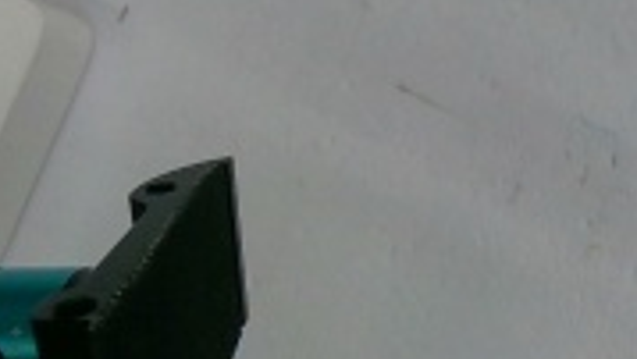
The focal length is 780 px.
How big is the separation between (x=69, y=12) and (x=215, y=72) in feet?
0.154

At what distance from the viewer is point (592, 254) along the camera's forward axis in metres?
0.219

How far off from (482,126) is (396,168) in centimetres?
2.8

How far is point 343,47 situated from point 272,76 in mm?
23

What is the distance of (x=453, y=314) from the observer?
22.5 cm

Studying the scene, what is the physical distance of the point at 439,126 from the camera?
0.738 feet

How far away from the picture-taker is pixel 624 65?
0.712 feet

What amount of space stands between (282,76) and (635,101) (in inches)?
4.10

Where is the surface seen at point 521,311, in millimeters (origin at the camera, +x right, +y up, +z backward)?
(60, -39, -223)

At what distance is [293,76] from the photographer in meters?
0.230

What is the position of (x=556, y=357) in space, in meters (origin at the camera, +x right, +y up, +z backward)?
(0.070, -0.052, -0.221)

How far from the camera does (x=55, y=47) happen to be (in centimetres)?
21.8

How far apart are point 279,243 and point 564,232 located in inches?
3.29

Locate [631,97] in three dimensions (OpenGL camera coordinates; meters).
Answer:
(0.092, 0.024, -0.217)

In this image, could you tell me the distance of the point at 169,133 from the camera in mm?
236

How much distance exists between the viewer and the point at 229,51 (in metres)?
0.233

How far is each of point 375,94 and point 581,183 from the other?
66 millimetres

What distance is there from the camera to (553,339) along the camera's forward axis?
8.72 inches
